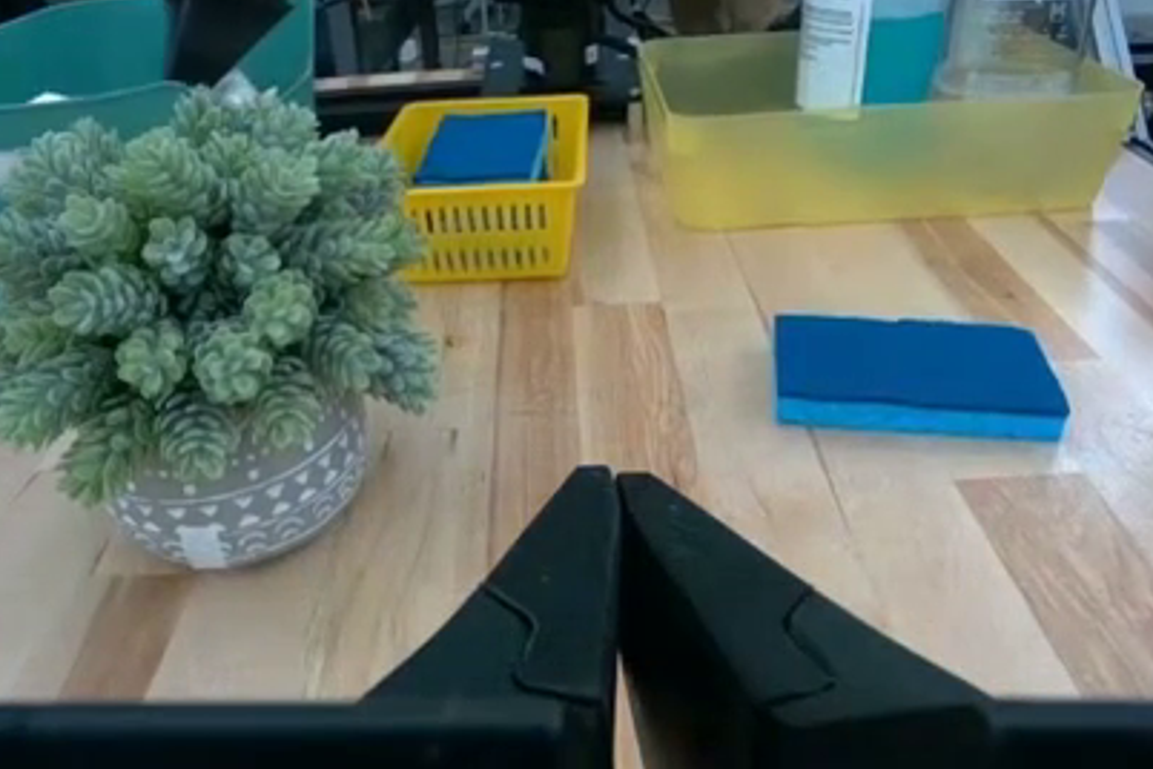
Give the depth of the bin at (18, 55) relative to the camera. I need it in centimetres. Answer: 58.1
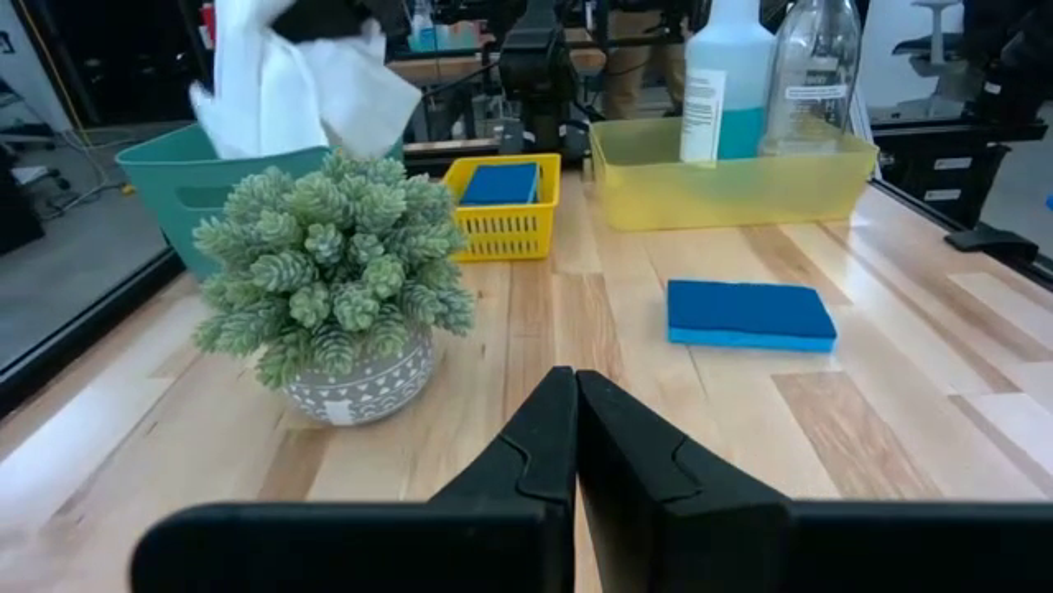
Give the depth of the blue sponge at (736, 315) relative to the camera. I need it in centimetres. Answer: 36.1
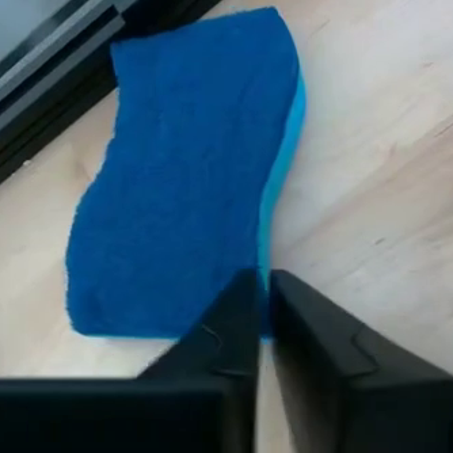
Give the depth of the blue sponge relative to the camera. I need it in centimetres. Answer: 13.1
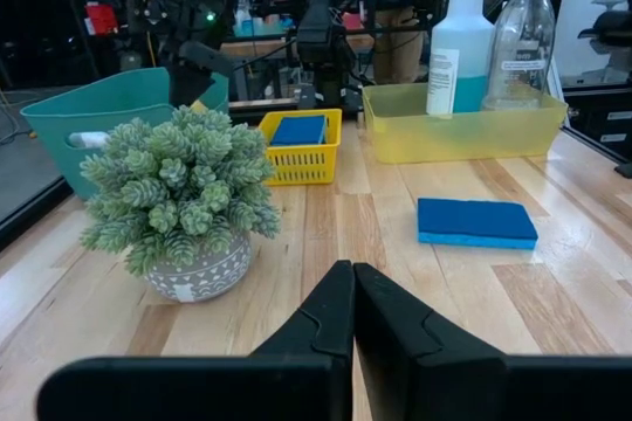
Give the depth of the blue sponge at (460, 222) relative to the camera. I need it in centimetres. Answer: 36.3
